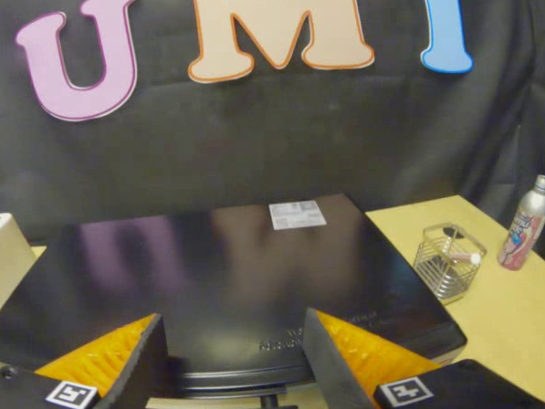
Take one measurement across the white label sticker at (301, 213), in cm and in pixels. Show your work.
True span ≈ 4.7 cm
Opposite edges: (270, 217), (321, 212)
Span in pixels = √((321 − 270)² + (217 − 212)²) = 51 px
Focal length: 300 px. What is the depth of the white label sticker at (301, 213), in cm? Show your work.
Depth = focal length × true span / span in pixels = 300 × 4.7 / 51 = 27.6 cm
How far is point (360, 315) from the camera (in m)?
0.152
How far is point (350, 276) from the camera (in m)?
0.185
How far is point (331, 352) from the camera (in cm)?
9.8
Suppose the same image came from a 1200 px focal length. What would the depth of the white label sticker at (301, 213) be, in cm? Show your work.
Depth = focal length × true span / span in pixels = 1200 × 4.7 / 51 = 110.6 cm
